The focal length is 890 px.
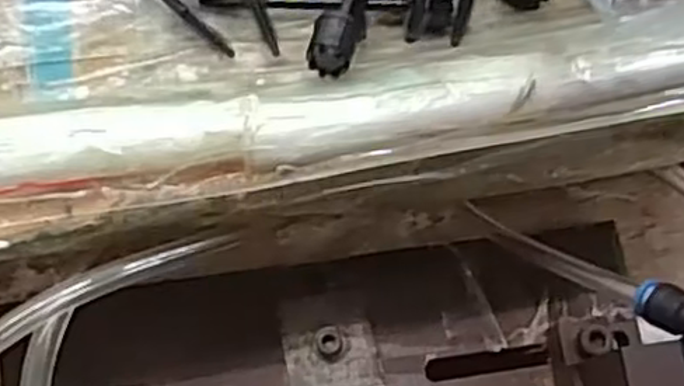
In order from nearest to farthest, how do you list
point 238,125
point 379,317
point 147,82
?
point 238,125
point 147,82
point 379,317

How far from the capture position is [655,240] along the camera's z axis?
386mm

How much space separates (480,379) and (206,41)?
0.162 m

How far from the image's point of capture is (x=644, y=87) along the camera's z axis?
293mm

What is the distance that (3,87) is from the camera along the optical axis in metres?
0.298

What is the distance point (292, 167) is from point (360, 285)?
8.6 cm

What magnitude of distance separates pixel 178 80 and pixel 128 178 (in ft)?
0.145

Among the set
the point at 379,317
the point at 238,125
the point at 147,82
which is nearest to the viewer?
the point at 238,125

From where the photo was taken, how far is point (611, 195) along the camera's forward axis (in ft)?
1.273

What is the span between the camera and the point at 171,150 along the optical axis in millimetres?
267

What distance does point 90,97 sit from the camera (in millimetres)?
293

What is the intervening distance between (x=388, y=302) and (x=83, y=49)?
0.145m

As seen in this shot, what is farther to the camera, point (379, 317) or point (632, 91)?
point (379, 317)

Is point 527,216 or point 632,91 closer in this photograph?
point 632,91

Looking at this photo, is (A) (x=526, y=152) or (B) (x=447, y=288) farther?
(B) (x=447, y=288)

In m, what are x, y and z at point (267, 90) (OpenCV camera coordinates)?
(-0.023, -0.031, 0.281)

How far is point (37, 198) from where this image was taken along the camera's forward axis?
0.874ft

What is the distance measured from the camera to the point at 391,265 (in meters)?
0.350

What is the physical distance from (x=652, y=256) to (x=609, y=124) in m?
0.116

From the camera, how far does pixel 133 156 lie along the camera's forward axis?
0.870 feet

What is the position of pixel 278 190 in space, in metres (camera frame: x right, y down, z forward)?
(-0.020, 0.000, 0.278)

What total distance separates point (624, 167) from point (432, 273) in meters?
0.087

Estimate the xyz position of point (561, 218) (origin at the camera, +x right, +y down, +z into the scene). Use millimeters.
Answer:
(93, 11, 377)
